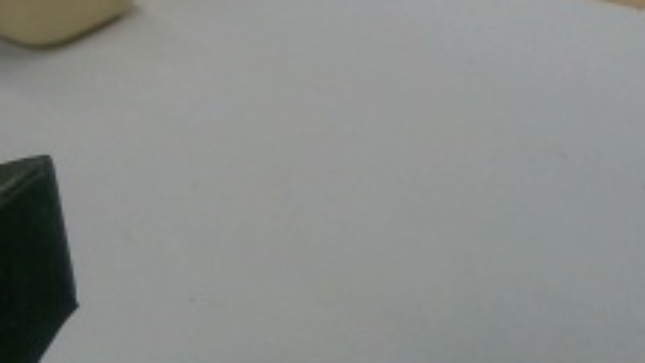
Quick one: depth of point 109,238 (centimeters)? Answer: 23.2 cm.
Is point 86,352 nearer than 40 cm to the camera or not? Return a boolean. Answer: True
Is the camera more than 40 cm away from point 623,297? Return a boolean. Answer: False
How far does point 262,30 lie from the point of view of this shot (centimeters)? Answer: 36.5 cm.
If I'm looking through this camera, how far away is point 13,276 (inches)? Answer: 3.1 in.
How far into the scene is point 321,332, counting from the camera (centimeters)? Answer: 19.4 cm.
